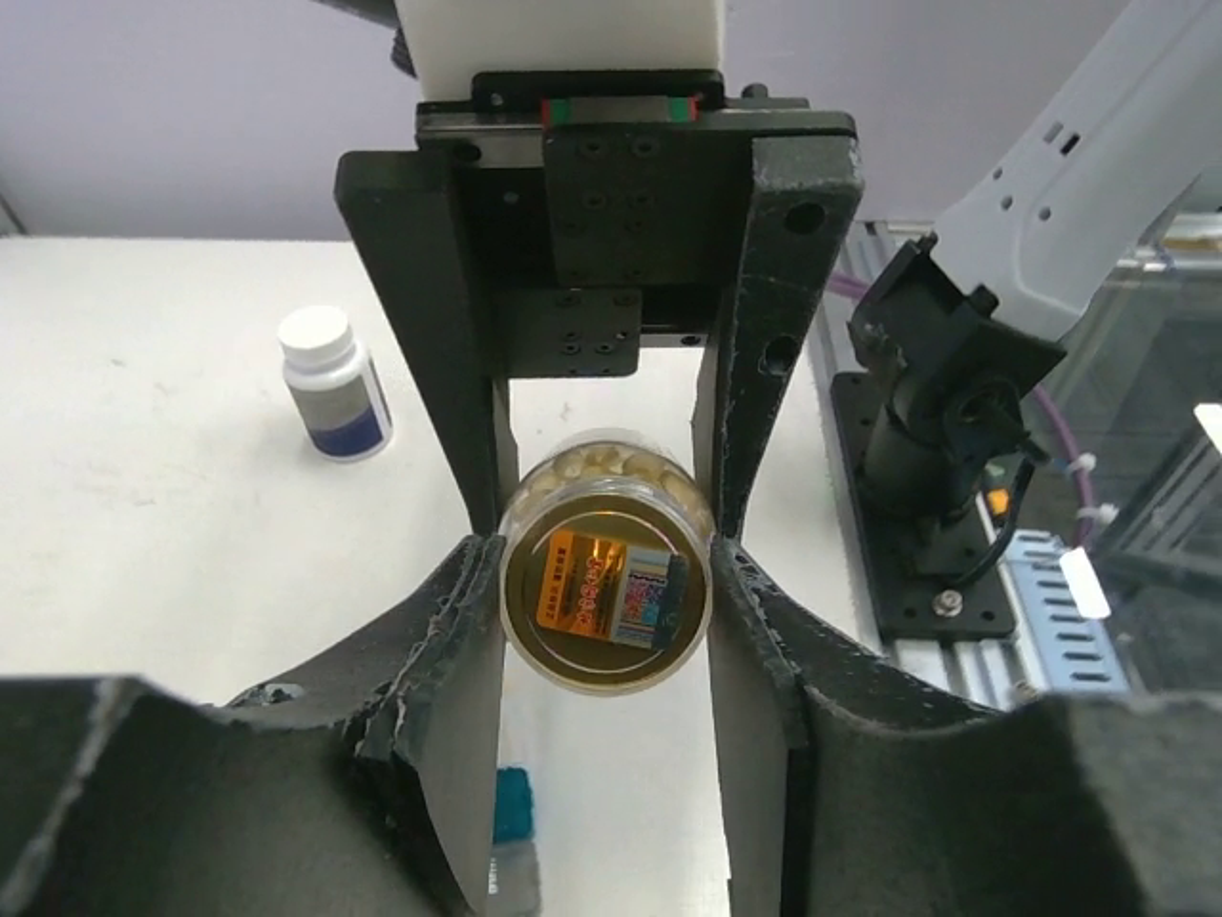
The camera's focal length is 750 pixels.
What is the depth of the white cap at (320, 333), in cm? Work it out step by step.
True span ≈ 3.8 cm
Endpoints: (281, 347), (348, 324)
Span in pixels = √((348 - 281)² + (347 - 324)²) = 71 px
Depth = focal length × true span / span in pixels = 750 × 3.8 / 71 = 40.1 cm
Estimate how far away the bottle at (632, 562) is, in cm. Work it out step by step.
True span ≈ 3.7 cm
Endpoints: (503, 562), (707, 562)
Span in pixels = 707 - 503 = 204 px
Depth = focal length × true span / span in pixels = 750 × 3.7 / 204 = 13.6 cm
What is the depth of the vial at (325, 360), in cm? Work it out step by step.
True span ≈ 9.2 cm
Endpoints: (308, 308), (357, 457)
Span in pixels = √((357 - 308)² + (457 - 308)²) = 157 px
Depth = focal length × true span / span in pixels = 750 × 9.2 / 157 = 43.9 cm
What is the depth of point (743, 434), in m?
0.177
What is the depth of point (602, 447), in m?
0.166
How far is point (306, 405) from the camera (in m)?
0.431
